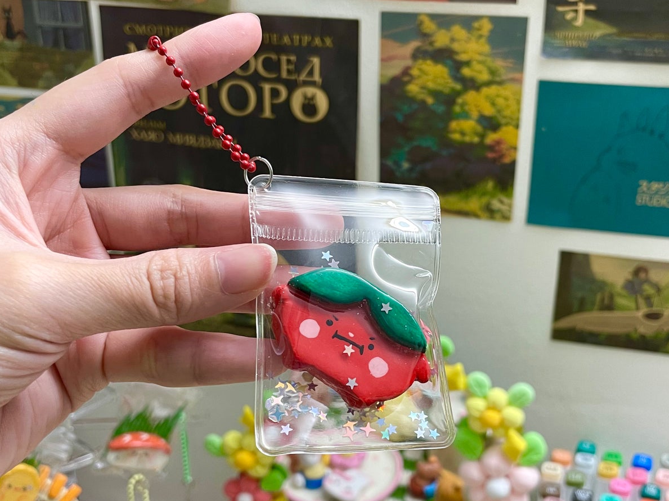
Please tell me the depth of the red ball chain as seen from the camera.
a. 0.306 meters b. 0.671 meters c. 3.232 meters d. 1.473 meters
a.
Please tell me the depth of the plastic keychain @ (342,309) as seen from the camera.
a. 0.307 meters b. 0.616 meters
a.
Please tell me the depth of pixel (631,91) as seen from the camera.
a. 0.571 meters b. 0.387 meters c. 1.247 meters d. 0.844 meters
b.
Please tell me the depth of pixel (533,486) as seen from the camera.
a. 0.199 meters b. 0.281 meters c. 0.397 meters
c.
Please tell me the depth of pixel (602,383) as seen from the camera.
a. 0.864 meters b. 0.429 meters
b.
Please tell me the depth of pixel (369,58) as seen from the camera.
a. 0.223 meters b. 0.407 meters c. 0.745 meters
b.
Distance between the plastic keychain @ (342,309) and the red ball chain @ (202,110) please
a. 0.045 meters b. 0.066 meters c. 0.031 meters d. 0.095 meters
b.
